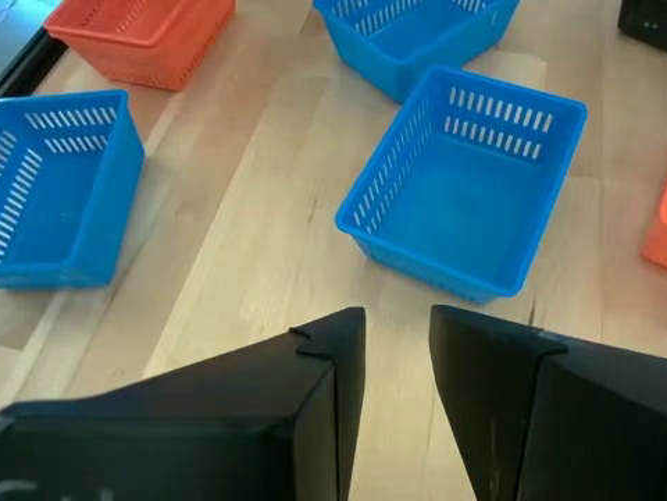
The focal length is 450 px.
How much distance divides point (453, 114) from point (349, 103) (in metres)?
0.10

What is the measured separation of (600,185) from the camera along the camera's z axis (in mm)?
337

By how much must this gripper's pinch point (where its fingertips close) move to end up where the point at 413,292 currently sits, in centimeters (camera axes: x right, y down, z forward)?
(4.1, 1.0, 20.2)

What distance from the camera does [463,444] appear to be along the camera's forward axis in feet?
0.25

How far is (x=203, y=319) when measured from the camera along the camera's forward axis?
0.32 metres

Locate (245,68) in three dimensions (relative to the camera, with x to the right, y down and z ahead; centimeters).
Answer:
(-8.7, -18.0, 45.1)

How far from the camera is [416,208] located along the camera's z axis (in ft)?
1.13

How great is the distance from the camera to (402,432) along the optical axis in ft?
0.88

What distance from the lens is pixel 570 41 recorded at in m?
0.42

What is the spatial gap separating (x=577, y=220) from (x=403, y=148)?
5.49 inches

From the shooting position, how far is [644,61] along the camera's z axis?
39.8 cm

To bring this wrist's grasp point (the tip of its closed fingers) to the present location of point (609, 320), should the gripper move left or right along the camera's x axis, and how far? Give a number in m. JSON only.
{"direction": "right", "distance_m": 0.166}

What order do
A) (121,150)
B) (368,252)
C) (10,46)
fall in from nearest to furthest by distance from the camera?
1. (368,252)
2. (121,150)
3. (10,46)

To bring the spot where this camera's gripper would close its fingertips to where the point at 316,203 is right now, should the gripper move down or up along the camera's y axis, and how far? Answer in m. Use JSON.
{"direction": "up", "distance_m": 0.057}

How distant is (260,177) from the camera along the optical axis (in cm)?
37.8

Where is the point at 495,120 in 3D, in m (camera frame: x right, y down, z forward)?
(0.125, -0.100, 0.340)

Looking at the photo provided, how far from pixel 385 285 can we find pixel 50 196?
293 millimetres

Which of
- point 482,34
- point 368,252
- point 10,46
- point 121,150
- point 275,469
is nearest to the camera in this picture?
point 275,469

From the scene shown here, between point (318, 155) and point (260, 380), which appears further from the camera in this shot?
point (318, 155)

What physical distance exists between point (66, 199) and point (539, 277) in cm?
38.1

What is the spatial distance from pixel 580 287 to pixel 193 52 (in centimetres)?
40.2

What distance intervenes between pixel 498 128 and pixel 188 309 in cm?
26.9

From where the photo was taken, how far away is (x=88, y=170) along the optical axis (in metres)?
0.40

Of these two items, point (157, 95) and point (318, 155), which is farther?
point (157, 95)

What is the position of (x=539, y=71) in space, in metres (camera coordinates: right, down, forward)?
(0.191, -0.165, 0.406)

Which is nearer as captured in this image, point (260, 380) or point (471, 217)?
point (260, 380)

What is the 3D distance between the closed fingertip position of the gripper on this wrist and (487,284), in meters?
0.16
